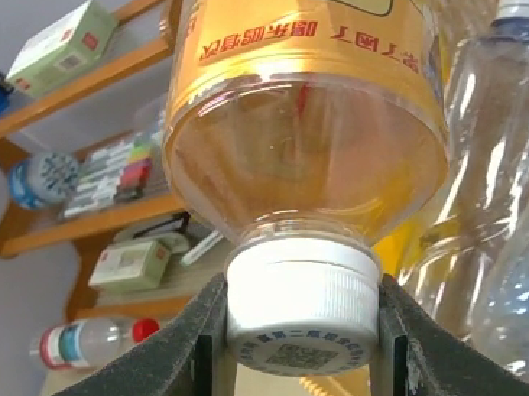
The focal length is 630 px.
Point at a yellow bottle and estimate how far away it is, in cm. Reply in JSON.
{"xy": [305, 148], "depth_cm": 12.3}
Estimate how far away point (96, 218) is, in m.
0.691
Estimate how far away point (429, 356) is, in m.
0.094
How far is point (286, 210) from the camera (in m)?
0.128
